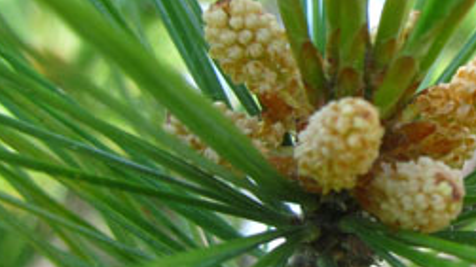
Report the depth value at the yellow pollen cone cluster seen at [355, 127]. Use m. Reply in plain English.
In camera coordinates, the yellow pollen cone cluster seen at [355, 127] has a depth of 0.115 metres.
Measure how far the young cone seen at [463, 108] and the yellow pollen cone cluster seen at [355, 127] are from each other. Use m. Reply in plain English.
The distance separating the young cone seen at [463, 108] and the yellow pollen cone cluster seen at [355, 127] is roughly 0.015 metres.
